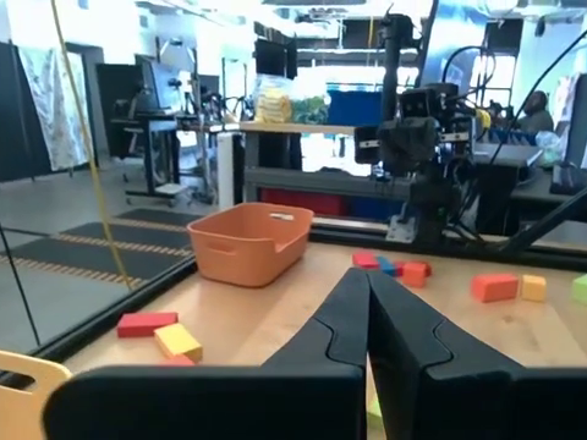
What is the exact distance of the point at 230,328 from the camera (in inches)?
18.92

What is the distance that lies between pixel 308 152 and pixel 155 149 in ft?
7.494

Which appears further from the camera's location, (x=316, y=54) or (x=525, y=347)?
(x=316, y=54)

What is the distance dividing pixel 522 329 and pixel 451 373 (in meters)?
0.506

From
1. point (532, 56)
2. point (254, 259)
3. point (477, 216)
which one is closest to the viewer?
point (254, 259)

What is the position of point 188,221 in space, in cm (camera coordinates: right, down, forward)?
(-96.2, 1.8, 378.5)

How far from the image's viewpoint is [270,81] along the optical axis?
8.956 feet

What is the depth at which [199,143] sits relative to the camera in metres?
4.590

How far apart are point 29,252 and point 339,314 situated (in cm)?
349.4

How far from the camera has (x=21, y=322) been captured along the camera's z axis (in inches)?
82.11

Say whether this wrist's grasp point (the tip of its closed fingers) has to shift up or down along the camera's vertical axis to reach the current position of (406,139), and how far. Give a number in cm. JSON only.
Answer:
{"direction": "up", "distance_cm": 13.1}

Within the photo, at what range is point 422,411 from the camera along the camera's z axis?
60mm

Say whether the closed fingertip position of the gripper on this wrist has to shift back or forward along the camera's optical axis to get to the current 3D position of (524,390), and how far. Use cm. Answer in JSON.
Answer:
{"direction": "back", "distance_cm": 7.4}

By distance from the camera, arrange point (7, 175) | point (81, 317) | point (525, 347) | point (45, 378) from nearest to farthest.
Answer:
point (45, 378) → point (525, 347) → point (81, 317) → point (7, 175)

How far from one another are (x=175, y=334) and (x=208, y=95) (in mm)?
4253

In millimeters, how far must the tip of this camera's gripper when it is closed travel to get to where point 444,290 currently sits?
517

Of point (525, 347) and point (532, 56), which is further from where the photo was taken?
point (532, 56)

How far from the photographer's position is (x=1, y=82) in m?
4.607

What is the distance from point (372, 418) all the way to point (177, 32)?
17.770 feet

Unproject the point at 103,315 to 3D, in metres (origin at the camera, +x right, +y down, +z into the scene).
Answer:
(-0.217, 0.110, 0.471)

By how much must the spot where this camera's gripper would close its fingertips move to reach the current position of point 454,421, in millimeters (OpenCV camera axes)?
(1, 5, -60)

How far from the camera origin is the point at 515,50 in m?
3.590

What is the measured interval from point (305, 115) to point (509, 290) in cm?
214.7

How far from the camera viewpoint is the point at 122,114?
4353 mm

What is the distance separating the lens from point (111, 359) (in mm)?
421

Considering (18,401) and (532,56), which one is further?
(532,56)

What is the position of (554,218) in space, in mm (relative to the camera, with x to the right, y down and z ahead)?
(461, -3, 660)
